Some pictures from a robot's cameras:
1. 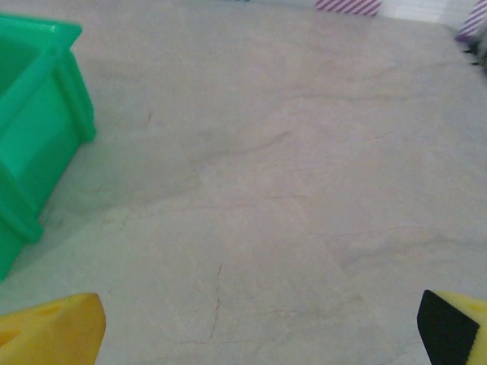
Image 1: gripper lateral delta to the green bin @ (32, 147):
left: 5.3 inches
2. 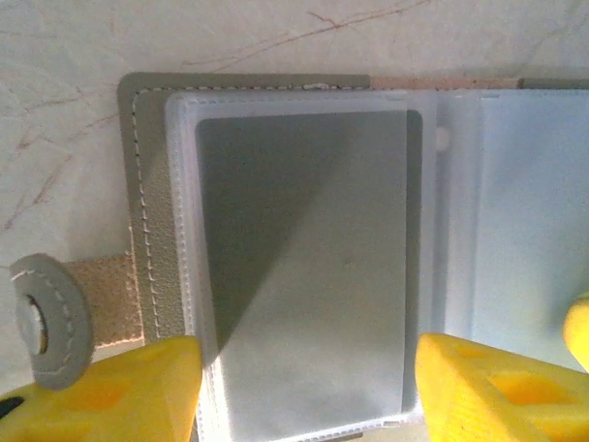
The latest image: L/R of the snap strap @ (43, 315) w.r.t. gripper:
left
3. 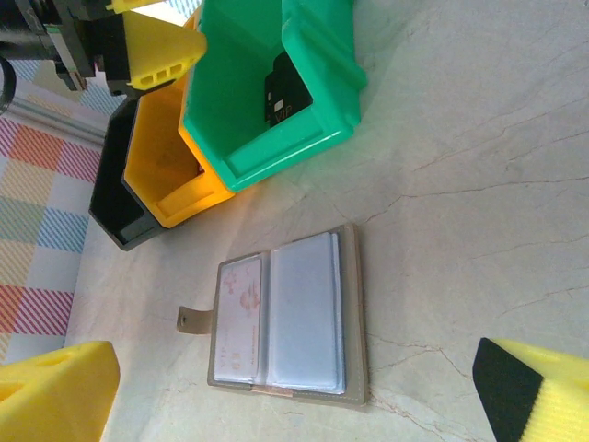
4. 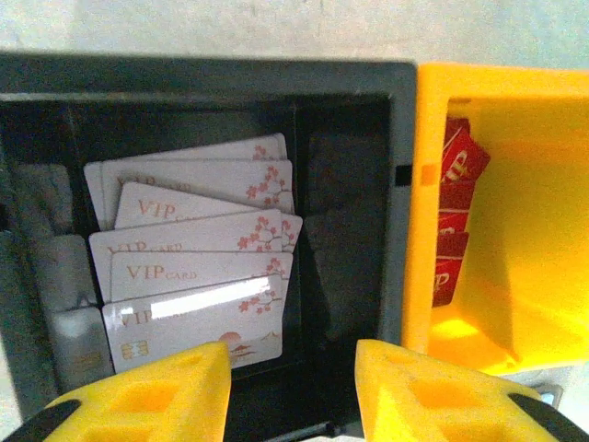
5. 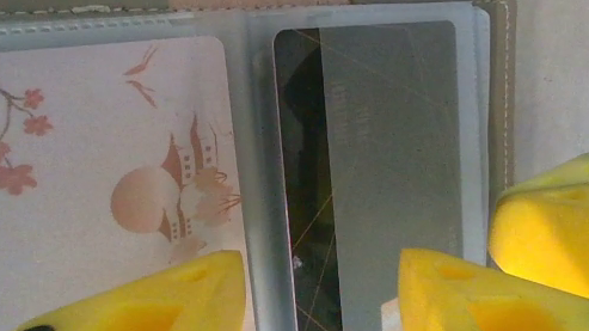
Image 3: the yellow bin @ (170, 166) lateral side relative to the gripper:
left
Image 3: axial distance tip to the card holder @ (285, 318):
4.9 inches
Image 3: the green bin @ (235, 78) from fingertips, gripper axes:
left: 2.0 inches; up: 1.8 inches; forward: 10.7 inches
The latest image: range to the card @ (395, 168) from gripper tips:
1.5 inches
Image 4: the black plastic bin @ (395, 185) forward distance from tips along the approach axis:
1.7 inches
